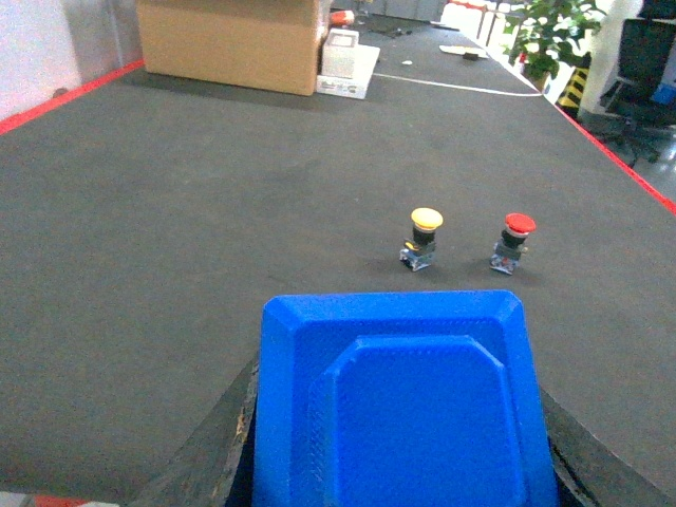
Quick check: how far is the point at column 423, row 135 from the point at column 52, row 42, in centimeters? Around 85.8 centimeters.
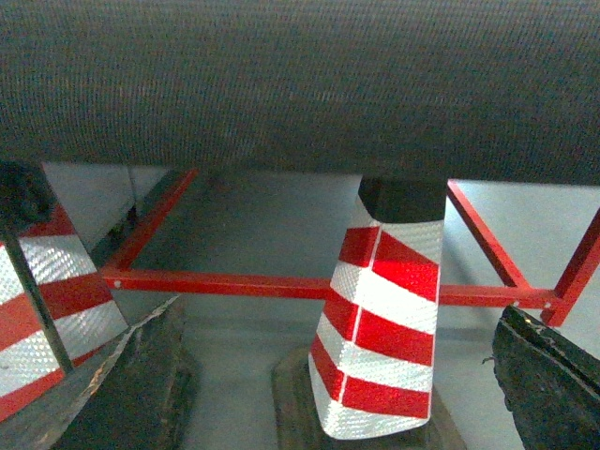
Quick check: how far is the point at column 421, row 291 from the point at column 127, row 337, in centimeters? Around 53.6 centimeters.
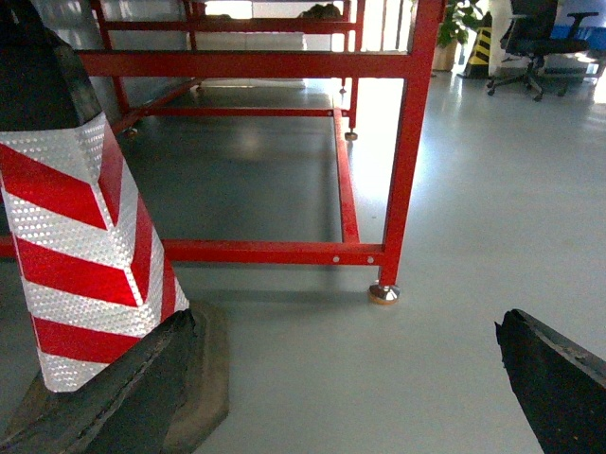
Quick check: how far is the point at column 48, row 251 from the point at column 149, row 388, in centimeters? Around 53.0 centimeters.
